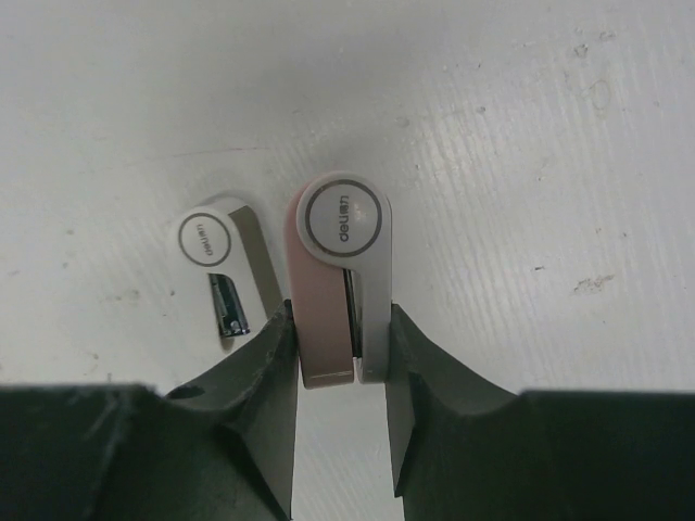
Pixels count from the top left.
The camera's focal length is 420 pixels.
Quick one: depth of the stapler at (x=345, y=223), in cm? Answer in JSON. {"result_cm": 11.6}
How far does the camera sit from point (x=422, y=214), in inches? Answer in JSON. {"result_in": 7.0}
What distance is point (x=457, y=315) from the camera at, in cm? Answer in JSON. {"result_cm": 18.9}
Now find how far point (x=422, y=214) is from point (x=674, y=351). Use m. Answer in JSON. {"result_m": 0.130}
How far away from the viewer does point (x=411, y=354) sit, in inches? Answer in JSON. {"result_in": 3.9}
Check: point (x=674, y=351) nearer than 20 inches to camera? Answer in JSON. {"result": true}
